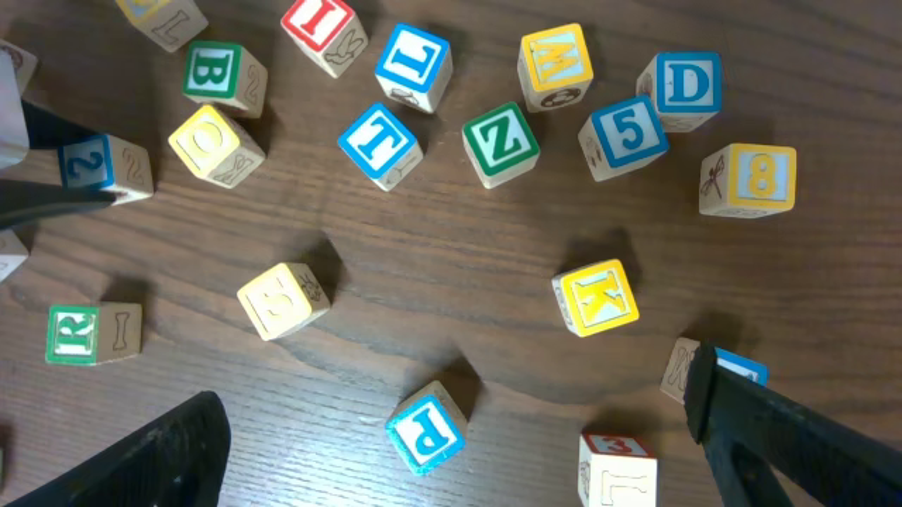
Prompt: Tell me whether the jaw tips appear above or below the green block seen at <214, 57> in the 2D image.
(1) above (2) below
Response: 2

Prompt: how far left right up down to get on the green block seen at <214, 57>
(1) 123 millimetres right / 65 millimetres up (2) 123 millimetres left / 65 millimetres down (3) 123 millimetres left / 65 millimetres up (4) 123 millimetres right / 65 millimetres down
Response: 3

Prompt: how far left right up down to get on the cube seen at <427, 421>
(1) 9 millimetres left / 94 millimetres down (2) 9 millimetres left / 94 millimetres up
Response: 1

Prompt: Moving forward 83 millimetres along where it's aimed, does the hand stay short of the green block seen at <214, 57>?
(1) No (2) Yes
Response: 2

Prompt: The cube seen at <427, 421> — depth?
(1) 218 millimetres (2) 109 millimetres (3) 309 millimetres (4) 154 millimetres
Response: 1

